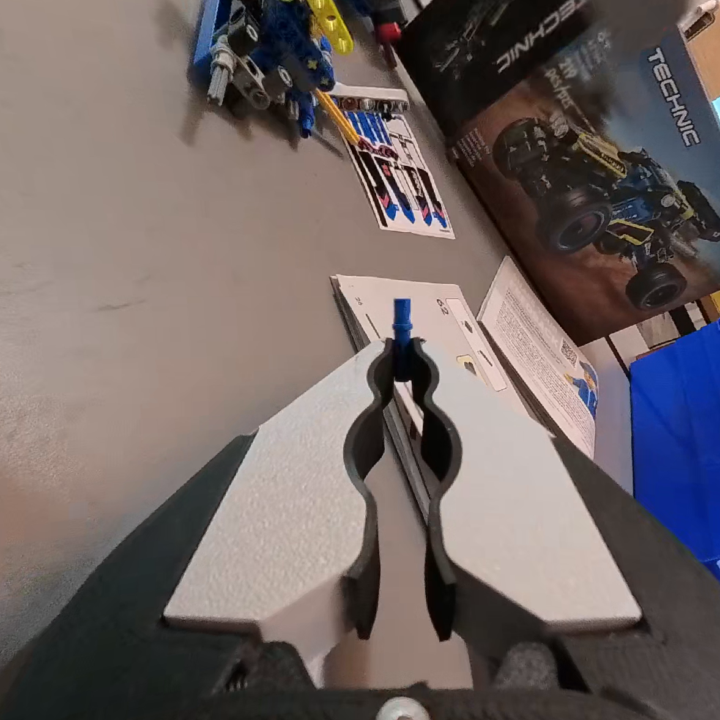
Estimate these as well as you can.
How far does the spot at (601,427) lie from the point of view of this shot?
about 37.4 centimetres
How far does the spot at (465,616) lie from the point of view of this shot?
about 6.9 centimetres
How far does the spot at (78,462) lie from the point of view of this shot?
about 11.1 centimetres
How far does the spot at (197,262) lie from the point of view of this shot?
about 15.5 centimetres
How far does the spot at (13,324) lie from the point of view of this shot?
about 11.4 centimetres
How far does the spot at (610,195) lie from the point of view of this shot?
about 31.7 centimetres
